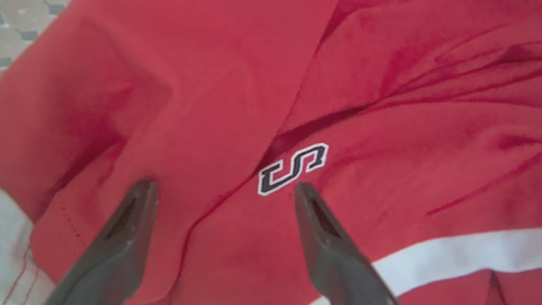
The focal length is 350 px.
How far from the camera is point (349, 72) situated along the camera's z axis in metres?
0.12

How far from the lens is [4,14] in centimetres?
9.8

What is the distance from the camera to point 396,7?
0.13 m

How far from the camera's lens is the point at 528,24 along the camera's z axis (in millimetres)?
133

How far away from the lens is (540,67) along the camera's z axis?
0.426ft

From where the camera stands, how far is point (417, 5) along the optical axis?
128mm

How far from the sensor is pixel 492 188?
12.2cm

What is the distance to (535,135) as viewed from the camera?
123 millimetres
